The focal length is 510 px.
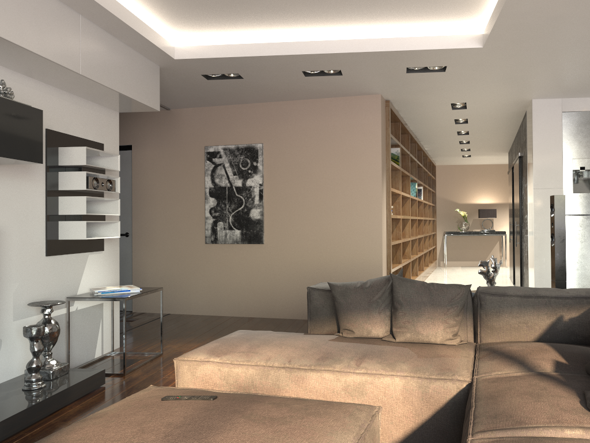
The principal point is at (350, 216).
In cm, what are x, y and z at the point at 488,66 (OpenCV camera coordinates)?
(125, -136, 460)

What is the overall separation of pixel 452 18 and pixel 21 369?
3974 millimetres

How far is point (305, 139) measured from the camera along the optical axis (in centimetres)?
578

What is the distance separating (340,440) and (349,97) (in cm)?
451

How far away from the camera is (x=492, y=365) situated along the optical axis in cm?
243

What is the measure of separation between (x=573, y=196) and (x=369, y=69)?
2857 millimetres

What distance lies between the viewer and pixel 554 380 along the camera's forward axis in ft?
6.74

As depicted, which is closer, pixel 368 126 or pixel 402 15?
pixel 402 15

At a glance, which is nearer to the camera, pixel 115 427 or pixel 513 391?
pixel 115 427

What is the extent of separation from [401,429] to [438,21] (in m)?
3.08

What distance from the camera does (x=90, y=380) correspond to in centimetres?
329

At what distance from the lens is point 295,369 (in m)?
2.51

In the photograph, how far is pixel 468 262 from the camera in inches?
490

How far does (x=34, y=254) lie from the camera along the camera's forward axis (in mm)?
3474

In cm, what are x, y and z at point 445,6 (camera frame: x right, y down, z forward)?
(70, -155, 375)

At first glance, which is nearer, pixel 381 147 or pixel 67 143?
pixel 67 143

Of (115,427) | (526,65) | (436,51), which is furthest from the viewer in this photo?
(526,65)

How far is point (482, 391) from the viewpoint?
208 cm

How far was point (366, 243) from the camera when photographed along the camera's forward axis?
5.58m

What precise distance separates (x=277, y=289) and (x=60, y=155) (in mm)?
2802

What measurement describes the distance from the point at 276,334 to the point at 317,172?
9.50 feet

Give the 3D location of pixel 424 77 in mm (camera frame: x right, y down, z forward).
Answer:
(718, -1351, 4936)

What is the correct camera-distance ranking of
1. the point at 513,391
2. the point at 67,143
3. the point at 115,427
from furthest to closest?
1. the point at 67,143
2. the point at 513,391
3. the point at 115,427
